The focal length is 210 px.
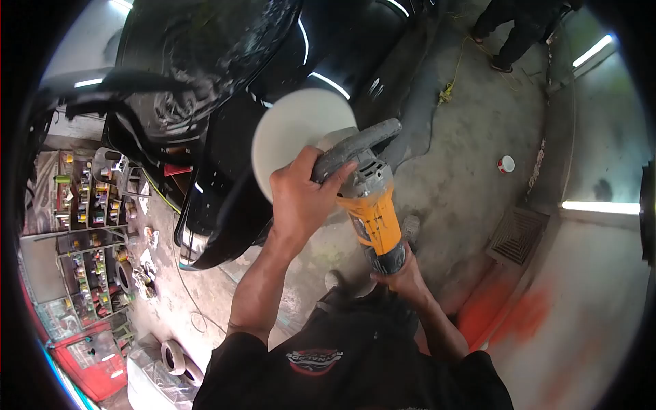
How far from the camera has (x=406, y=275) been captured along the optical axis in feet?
1.30

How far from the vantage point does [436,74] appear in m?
1.18

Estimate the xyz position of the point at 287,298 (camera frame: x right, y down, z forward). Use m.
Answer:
(-0.428, 0.673, 1.531)

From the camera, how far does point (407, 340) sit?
55.5cm

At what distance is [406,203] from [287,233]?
116.2cm

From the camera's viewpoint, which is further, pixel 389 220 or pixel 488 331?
pixel 488 331

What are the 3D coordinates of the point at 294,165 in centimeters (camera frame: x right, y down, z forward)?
(-5.1, -5.2, 22.2)

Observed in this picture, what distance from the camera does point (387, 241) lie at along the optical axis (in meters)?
0.37

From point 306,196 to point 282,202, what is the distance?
0.03 m

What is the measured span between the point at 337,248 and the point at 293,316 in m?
0.71

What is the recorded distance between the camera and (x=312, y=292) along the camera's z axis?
147.1 centimetres

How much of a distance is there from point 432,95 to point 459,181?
0.64 m

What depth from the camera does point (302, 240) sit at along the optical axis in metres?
0.26

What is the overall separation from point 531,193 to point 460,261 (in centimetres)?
85.5

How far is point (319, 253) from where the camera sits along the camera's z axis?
57.83 inches

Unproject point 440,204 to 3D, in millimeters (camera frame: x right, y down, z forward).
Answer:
(650, -57, 1283)

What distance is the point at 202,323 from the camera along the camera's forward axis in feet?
6.06

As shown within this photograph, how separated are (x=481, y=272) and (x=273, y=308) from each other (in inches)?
58.28

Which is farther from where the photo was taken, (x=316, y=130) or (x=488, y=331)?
(x=488, y=331)

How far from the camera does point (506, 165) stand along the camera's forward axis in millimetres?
1141
